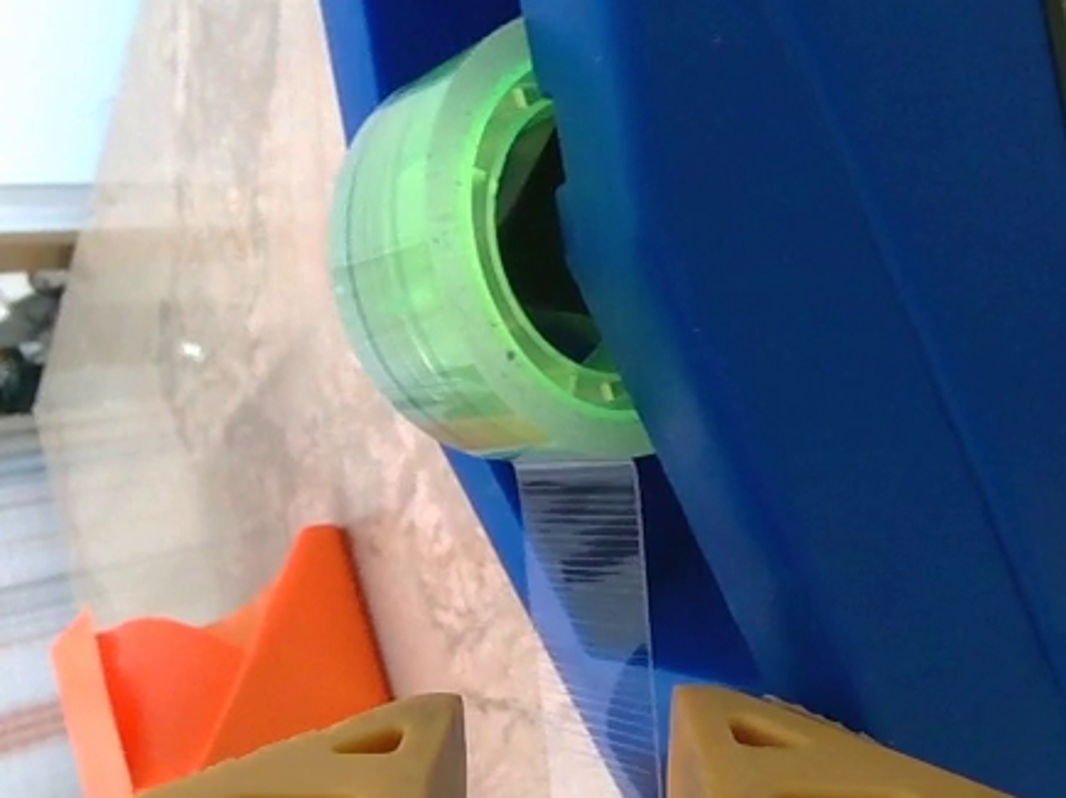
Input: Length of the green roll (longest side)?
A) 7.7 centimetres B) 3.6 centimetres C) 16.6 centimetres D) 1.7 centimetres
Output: B)
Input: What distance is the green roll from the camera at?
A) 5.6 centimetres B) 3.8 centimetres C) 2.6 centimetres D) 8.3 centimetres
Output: D)
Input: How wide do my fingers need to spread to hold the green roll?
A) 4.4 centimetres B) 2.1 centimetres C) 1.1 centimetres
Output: B)
